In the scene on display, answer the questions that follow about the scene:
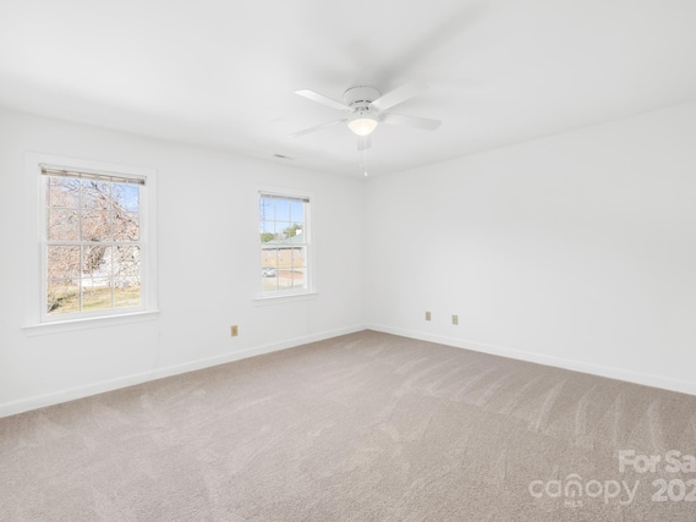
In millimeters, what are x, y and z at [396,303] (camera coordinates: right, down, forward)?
(732, 636, 5109)

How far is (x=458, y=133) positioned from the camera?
3456mm

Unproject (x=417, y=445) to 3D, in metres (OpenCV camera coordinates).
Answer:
(0.45, 1.19, 2.21)

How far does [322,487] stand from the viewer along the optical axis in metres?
1.84

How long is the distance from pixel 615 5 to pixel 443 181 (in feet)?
9.26

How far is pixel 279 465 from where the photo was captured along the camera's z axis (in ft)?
6.66

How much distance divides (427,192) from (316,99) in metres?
2.87

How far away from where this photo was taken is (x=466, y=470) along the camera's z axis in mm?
1945

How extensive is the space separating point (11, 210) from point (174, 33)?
2.13m

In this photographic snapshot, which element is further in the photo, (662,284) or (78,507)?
(662,284)

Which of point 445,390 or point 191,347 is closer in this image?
point 445,390

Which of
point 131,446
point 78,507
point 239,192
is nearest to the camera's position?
point 78,507

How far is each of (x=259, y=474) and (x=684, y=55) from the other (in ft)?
11.8

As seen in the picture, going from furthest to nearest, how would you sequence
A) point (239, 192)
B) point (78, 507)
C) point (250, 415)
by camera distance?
point (239, 192), point (250, 415), point (78, 507)

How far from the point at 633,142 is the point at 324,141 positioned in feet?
9.47

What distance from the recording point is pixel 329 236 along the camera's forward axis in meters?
5.03

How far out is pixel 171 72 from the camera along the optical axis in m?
2.27

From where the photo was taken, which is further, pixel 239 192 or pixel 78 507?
pixel 239 192

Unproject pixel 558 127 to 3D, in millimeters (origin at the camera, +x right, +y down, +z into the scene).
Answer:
(2054, -1300, 3325)

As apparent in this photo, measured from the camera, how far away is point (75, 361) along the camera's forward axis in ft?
9.98

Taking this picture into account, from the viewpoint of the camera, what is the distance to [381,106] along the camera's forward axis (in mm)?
2268

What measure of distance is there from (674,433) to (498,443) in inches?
47.6

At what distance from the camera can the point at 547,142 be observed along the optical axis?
360 cm
